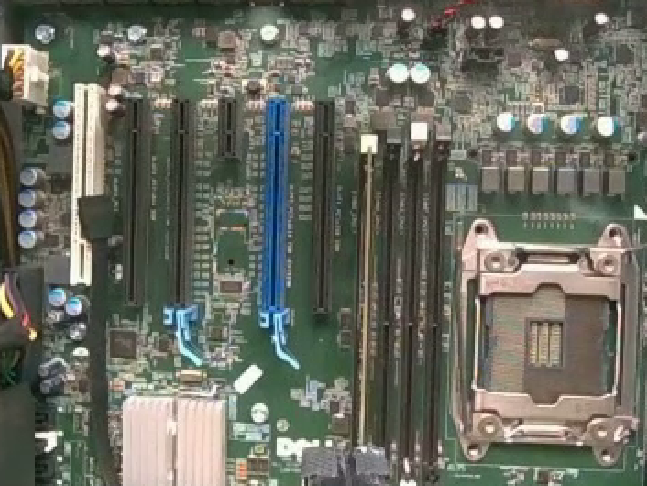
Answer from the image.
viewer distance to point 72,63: 31 centimeters
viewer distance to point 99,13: 31 centimeters
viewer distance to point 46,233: 32 centimeters
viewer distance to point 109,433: 32 centimeters
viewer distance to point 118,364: 32 centimeters
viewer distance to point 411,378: 31 centimeters
